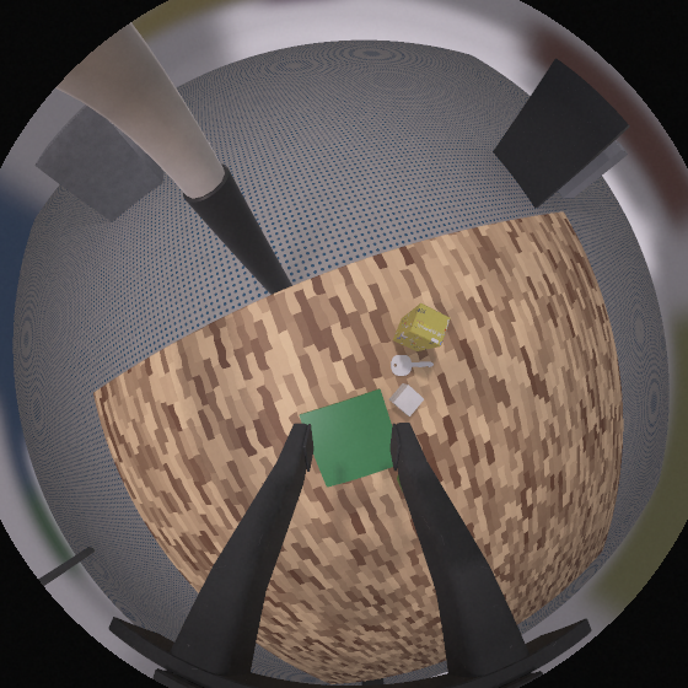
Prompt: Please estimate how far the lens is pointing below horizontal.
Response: 85°

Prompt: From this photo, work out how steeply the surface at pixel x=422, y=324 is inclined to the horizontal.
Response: 1°

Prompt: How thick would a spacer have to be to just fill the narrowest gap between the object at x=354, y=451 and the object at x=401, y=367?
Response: 2.4 centimeters

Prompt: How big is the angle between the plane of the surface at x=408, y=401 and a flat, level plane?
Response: 0°

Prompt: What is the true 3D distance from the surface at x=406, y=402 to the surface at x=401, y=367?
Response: 4.4 centimeters

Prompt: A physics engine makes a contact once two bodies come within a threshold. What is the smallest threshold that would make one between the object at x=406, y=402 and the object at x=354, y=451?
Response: 0.7 centimeters

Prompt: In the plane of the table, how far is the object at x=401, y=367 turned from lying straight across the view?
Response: 0°

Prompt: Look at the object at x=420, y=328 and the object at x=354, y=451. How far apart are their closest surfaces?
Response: 5.9 centimeters

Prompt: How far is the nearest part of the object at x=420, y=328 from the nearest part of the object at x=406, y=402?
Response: 4.3 centimeters

